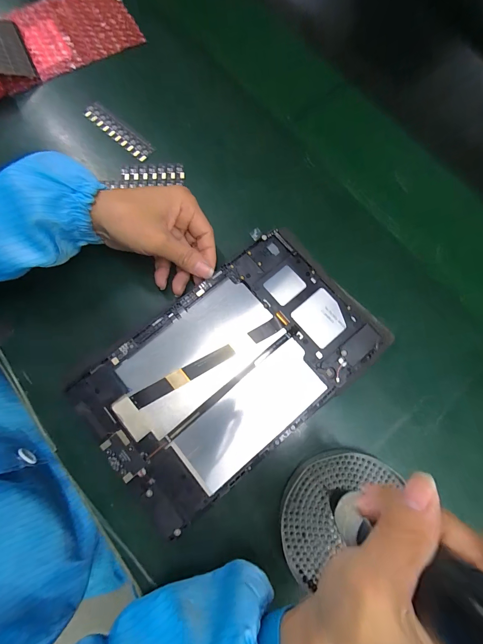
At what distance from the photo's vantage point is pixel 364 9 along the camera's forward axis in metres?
0.83

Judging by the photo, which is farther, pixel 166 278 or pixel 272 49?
pixel 272 49

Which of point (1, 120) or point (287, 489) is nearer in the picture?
point (287, 489)

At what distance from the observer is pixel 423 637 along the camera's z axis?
0.12 m

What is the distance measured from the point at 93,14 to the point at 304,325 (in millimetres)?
466

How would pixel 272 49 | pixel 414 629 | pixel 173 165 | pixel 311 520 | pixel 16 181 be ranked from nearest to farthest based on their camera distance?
pixel 414 629 < pixel 16 181 < pixel 311 520 < pixel 173 165 < pixel 272 49

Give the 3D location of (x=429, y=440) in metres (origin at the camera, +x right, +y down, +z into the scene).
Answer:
(0.168, 0.106, 0.274)

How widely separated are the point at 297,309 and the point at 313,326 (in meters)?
0.02

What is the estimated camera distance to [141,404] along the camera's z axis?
26.0 centimetres

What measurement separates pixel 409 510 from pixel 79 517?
1.072 ft

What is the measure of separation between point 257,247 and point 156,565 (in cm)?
28.9

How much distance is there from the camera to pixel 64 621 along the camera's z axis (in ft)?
0.84

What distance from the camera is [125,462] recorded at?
0.25 meters

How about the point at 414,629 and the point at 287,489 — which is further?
the point at 287,489

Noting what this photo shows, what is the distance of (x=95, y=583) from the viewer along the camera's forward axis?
0.37m

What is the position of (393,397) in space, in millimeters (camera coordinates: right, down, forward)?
(139, 70, 282)

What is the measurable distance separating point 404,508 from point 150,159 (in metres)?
0.38

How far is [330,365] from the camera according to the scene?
267mm

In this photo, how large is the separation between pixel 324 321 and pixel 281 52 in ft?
3.22

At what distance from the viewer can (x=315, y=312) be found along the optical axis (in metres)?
0.28

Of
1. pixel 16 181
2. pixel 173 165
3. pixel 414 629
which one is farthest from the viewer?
pixel 173 165

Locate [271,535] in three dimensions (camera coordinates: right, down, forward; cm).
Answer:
(2.5, 17.7, 25.4)

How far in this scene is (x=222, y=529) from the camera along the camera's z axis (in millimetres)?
260
